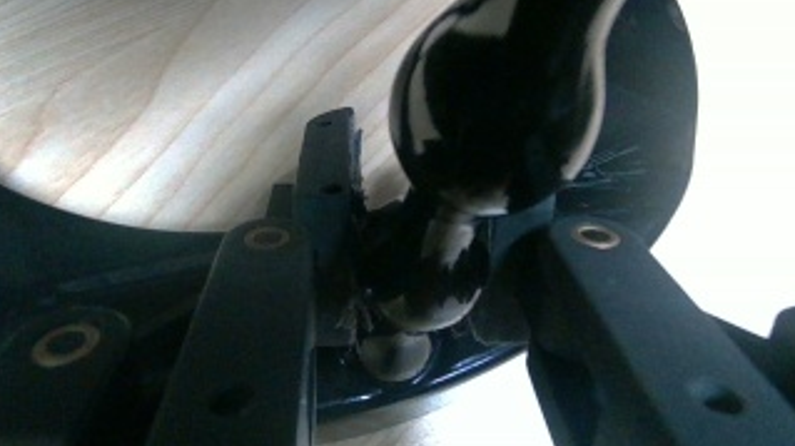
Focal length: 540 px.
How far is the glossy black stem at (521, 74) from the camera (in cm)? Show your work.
Real size ≈ 2.3 cm
Edge pixels: (431, 26), (601, 116)
Apparent size = √((601 − 431)² + (116 − 26)²) = 192 px
Distance = focal length × real size / apparent size = 540 × 2.3 / 192 = 6.5 cm
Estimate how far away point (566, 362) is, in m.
0.073
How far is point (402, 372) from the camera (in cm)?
9.1
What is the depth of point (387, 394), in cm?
9.1
